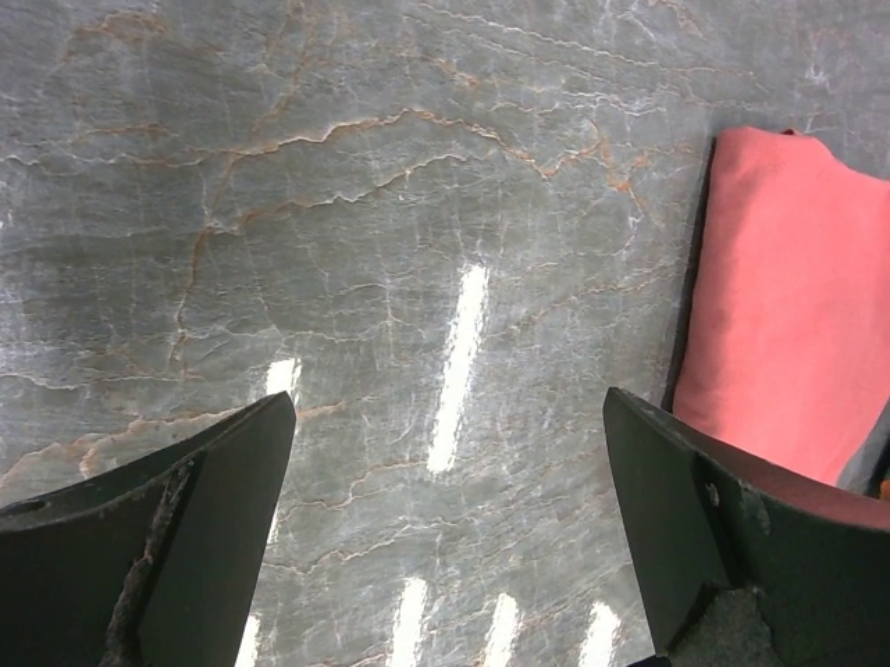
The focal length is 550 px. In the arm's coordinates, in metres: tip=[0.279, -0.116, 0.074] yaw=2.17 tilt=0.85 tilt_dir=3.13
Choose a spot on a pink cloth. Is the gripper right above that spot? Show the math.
Pink cloth: pixel (786, 364)
Where the gripper would land: (352, 353)
Error right in the picture ≈ 0.263 m
Error up in the picture ≈ -0.039 m
Picture right, in the arm's axes = (cos(yaw), sin(yaw)) = (cos(2.17), sin(2.17)) = (-0.564, 0.826)
Picture up, in the arm's axes = (-sin(yaw), cos(yaw)) = (-0.826, -0.564)
Move = error right * picture right + error up * picture up = 0.263 * (-0.564, 0.826) + (-0.039) * (-0.826, -0.564) = (-0.116, 0.239) m
Target = tip + move = (0.279, -0.116) + (-0.116, 0.239) = (0.163, 0.123) m
Length of the move = sqrt((-0.116)^2 + 0.239^2) = 0.266 m
Lined up (within 0.02 m)? 0.266 >= 0.02, so no
